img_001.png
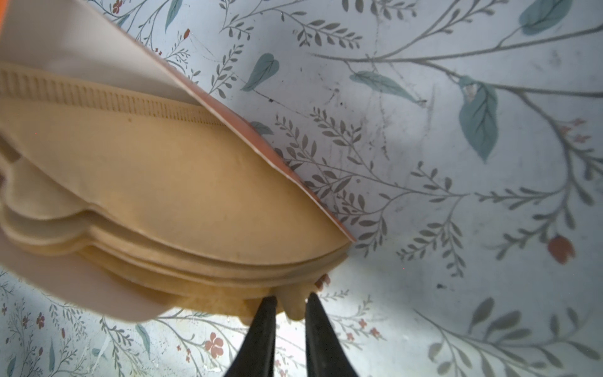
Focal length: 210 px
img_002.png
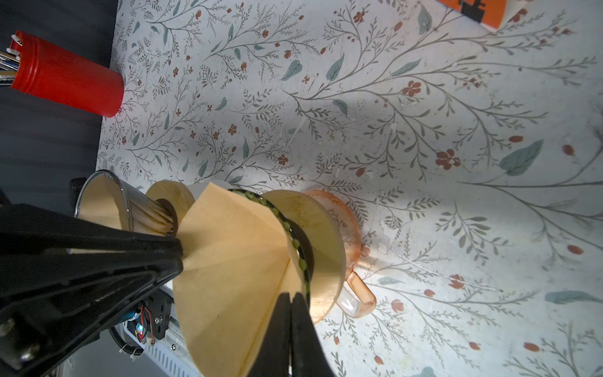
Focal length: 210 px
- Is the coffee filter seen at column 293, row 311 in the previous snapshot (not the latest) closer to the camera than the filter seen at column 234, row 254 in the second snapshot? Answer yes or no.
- Yes.
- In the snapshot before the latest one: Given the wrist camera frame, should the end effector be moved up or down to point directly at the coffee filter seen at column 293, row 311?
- Down.
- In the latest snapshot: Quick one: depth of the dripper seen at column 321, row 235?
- 15.1 cm.
